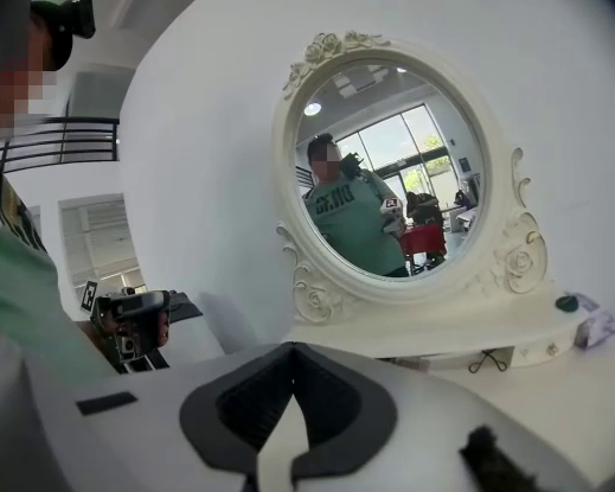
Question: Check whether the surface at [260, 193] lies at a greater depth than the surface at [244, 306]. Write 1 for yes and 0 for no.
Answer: 0

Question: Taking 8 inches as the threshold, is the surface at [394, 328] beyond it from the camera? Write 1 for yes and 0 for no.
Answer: 1

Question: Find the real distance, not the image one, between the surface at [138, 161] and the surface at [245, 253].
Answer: 58.3 inches

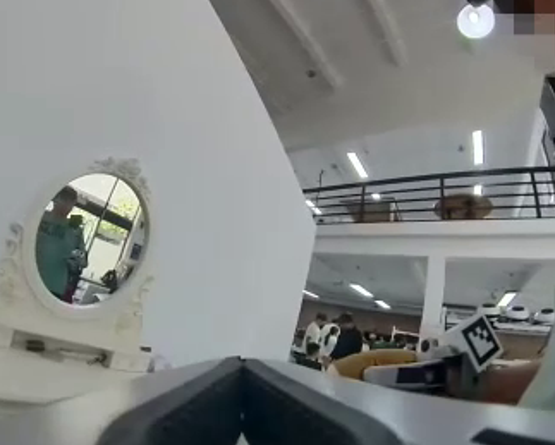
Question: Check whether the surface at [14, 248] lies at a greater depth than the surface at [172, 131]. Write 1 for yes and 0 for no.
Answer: 0

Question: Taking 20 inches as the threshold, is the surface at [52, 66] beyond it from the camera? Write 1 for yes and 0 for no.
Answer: 1

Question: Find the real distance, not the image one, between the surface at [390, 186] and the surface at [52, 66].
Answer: 186.0 inches

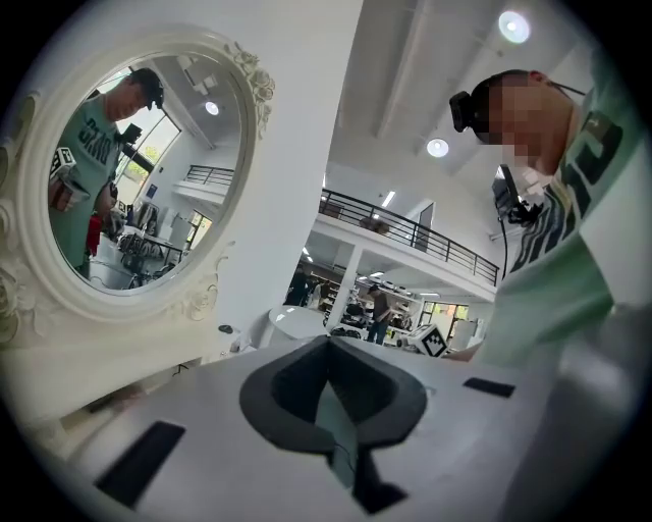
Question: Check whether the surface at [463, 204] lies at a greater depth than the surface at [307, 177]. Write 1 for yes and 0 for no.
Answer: 1

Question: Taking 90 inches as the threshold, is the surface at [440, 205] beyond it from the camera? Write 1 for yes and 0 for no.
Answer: 1

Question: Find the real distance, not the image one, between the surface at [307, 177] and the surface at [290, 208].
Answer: 11.9 inches

